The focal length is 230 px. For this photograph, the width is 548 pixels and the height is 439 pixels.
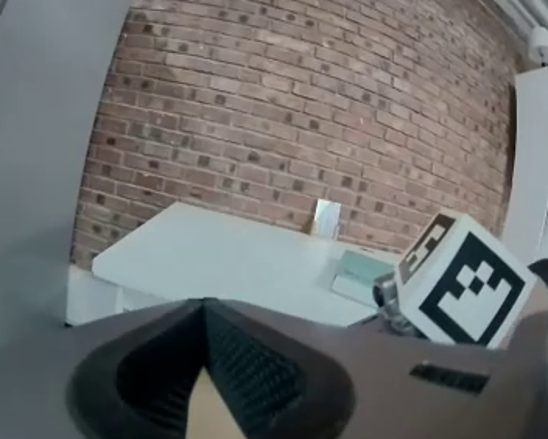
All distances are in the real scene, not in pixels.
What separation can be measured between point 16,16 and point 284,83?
0.825 meters

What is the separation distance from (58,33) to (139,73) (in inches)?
15.00

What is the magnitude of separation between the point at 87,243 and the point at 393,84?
1.422 m

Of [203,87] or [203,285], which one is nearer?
[203,285]

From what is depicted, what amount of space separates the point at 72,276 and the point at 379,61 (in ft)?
5.104

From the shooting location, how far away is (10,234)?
333mm

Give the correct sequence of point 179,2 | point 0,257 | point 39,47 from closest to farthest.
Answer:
point 39,47 < point 0,257 < point 179,2

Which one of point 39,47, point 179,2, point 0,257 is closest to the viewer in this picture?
point 39,47

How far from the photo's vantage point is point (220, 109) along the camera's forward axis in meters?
0.761

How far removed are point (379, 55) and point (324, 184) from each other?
61.2 cm

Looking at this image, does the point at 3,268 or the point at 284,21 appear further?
the point at 284,21

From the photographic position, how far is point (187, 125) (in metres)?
0.742

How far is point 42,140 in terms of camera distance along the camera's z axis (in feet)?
1.223

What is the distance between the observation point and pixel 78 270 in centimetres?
71.2

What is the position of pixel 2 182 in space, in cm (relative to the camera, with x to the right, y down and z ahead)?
(-56.1, -6.0, 27.6)

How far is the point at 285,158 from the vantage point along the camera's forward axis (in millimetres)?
857

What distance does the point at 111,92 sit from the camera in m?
0.636

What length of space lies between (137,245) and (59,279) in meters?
0.649

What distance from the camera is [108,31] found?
1.559 feet

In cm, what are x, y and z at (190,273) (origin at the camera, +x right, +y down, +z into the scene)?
(-11.3, 7.8, 31.5)

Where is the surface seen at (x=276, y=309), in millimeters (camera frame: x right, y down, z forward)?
(6, 114, 303)

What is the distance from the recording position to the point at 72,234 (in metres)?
0.644

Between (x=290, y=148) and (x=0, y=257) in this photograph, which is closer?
(x=0, y=257)
